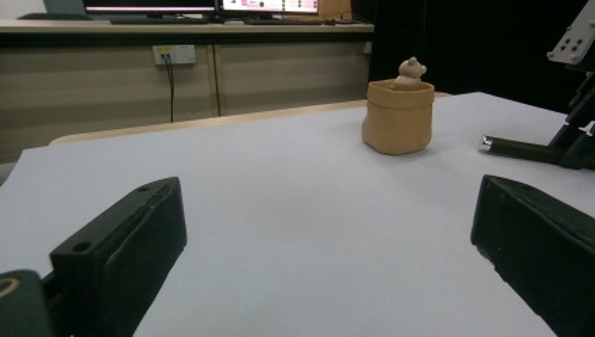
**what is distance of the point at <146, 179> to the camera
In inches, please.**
Somewhere near 12.0 inches.

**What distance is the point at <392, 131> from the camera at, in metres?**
The depth is 0.352 metres.

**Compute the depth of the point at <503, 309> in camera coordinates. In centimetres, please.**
18.2 centimetres, roughly.

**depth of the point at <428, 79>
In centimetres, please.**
Roughly 137.4 centimetres from the viewpoint.

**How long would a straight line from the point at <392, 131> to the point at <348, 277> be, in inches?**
Approximately 8.0 inches.

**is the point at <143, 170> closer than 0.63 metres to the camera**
yes

